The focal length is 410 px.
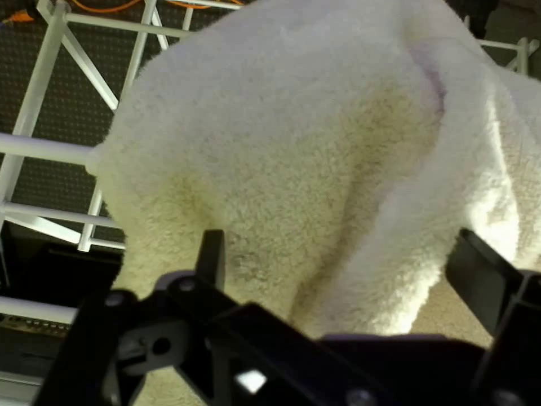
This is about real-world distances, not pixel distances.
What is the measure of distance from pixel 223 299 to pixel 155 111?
0.100m

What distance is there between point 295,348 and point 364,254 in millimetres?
80

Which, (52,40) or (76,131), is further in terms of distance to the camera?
(76,131)

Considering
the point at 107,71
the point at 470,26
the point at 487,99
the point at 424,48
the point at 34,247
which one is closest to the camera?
the point at 487,99

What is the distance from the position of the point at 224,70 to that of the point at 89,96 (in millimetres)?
1191

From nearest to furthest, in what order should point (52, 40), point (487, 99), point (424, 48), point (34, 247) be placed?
point (487, 99), point (424, 48), point (52, 40), point (34, 247)

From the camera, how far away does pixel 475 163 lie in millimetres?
152

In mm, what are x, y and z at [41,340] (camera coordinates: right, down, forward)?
(-674, 405, 1202)

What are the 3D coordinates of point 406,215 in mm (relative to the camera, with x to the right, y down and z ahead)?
(50, 5, 153)

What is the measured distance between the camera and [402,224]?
0.152m

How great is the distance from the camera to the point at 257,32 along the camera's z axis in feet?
0.646

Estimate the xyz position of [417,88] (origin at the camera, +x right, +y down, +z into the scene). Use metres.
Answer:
(0.061, -0.047, 0.173)

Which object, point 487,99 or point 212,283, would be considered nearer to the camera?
point 212,283

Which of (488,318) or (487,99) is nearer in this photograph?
(488,318)

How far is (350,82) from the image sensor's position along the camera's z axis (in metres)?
0.173

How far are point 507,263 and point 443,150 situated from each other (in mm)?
48

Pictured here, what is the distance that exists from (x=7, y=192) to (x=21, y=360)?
1074 mm

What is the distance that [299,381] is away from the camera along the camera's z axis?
0.073 metres

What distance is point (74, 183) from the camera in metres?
1.383

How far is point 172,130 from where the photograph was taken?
16.9 cm

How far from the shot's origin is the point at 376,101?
172mm

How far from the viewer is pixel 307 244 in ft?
0.532

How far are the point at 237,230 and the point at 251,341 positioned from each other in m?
0.075
